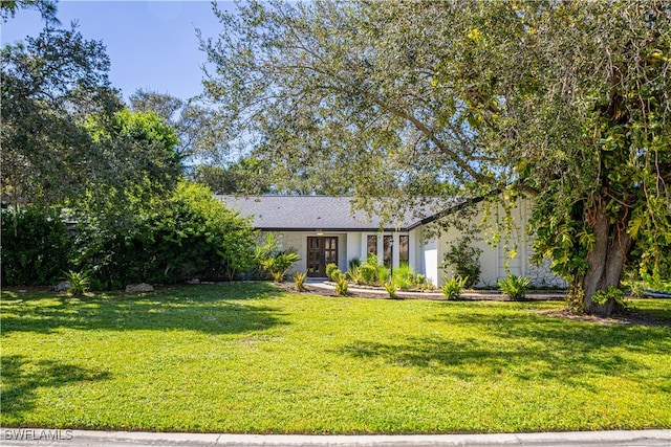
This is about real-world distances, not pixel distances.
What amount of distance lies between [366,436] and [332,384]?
1.31m

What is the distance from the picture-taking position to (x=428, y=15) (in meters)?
7.57

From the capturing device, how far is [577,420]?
4.30 m

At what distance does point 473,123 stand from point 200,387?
7.01 m

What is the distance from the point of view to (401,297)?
1455cm

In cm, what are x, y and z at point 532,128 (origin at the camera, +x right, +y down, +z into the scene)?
(273, -132, 646)

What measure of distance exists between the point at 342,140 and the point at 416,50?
2.65 m

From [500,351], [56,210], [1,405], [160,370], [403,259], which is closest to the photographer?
[1,405]

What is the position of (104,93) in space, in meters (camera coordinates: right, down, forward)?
(-5.32, -2.99, 10.71)

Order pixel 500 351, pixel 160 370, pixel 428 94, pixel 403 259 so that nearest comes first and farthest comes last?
pixel 160 370 < pixel 500 351 < pixel 428 94 < pixel 403 259

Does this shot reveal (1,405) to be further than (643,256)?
No

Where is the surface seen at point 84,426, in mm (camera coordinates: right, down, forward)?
(-2202, 1783, 4078)

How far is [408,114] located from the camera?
926 centimetres

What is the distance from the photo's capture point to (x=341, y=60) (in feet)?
26.9

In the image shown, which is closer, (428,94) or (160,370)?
(160,370)

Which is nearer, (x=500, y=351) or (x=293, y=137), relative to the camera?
(x=500, y=351)

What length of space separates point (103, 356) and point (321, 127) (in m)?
5.52

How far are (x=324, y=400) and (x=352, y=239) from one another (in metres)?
17.3

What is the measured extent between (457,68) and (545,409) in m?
5.43

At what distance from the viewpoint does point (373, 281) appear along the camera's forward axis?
18.1m

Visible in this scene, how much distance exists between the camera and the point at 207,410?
174 inches

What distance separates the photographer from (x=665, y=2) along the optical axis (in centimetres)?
668

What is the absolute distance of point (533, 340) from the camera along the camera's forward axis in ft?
25.9
